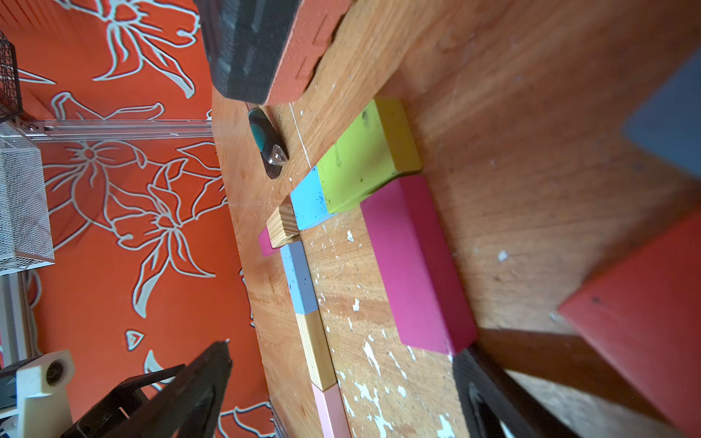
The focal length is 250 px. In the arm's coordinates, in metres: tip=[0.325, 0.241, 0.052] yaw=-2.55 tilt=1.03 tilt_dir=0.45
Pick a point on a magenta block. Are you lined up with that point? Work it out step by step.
Magenta block: at (432, 312)
Spot straight below the gripper: (394, 327)
Error right in the image ≈ 0.017 m
Error up in the image ≈ 0.020 m
Image right, in the arm's axes = (cos(yaw), sin(yaw)) = (cos(-2.55), sin(-2.55)) = (-0.830, -0.558)
Image up, in the arm's axes = (-sin(yaw), cos(yaw)) = (0.558, -0.830)
Move = error right × image right + error up × image up = 0.017 × (-0.830, -0.558) + 0.020 × (0.558, -0.830) = (-0.003, -0.026) m
Goal = tip + move = (0.325, 0.241) + (-0.003, -0.026) = (0.322, 0.215) m
Distance to move = √((-0.003)² + (-0.026)²) = 0.026 m
Lined up (within 0.02 m)? 0.026 ≥ 0.02, so no
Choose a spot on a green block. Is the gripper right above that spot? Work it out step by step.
Green block: at (373, 154)
Spot straight below the gripper: (394, 327)
Error right in the image ≈ -0.019 m
Error up in the image ≈ 0.068 m
Image right, in the arm's axes = (cos(yaw), sin(yaw)) = (cos(-2.55), sin(-2.55)) = (-0.830, -0.558)
Image up, in the arm's axes = (-sin(yaw), cos(yaw)) = (0.558, -0.830)
Move = error right × image right + error up × image up = -0.019 × (-0.830, -0.558) + 0.068 × (0.558, -0.830) = (0.054, -0.046) m
Goal = tip + move = (0.325, 0.241) + (0.054, -0.046) = (0.379, 0.195) m
Distance to move = √(0.054² + (-0.046)²) = 0.071 m
Lined up (within 0.02 m)? 0.071 ≥ 0.02, so no
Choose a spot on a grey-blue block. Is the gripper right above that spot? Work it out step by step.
Grey-blue block: at (293, 254)
Spot straight below the gripper: (394, 327)
Error right in the image ≈ -0.134 m
Error up in the image ≈ -0.029 m (measured in the arm's xy plane; from this camera angle, the point appears above the landing spot)
Image right, in the arm's axes = (cos(yaw), sin(yaw)) = (cos(-2.55), sin(-2.55)) = (-0.830, -0.558)
Image up, in the arm's axes = (-sin(yaw), cos(yaw)) = (0.558, -0.830)
Move = error right × image right + error up × image up = -0.134 × (-0.830, -0.558) + (-0.029) × (0.558, -0.830) = (0.095, 0.099) m
Goal = tip + move = (0.325, 0.241) + (0.095, 0.099) = (0.420, 0.340) m
Distance to move = √(0.095² + 0.099²) = 0.137 m
Lined up (within 0.02 m)? 0.137 ≥ 0.02, so no
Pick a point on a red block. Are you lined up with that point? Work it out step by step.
Red block: at (634, 311)
Spot straight below the gripper: (394, 327)
Error right in the image ≈ 0.057 m
Error up in the image ≈ 0.049 m
Image right, in the arm's axes = (cos(yaw), sin(yaw)) = (cos(-2.55), sin(-2.55)) = (-0.830, -0.558)
Image up, in the arm's axes = (-sin(yaw), cos(yaw)) = (0.558, -0.830)
Move = error right × image right + error up × image up = 0.057 × (-0.830, -0.558) + 0.049 × (0.558, -0.830) = (-0.020, -0.072) m
Goal = tip + move = (0.325, 0.241) + (-0.020, -0.072) = (0.305, 0.169) m
Distance to move = √((-0.020)² + (-0.072)²) = 0.075 m
Lined up (within 0.02 m)? 0.075 ≥ 0.02, so no
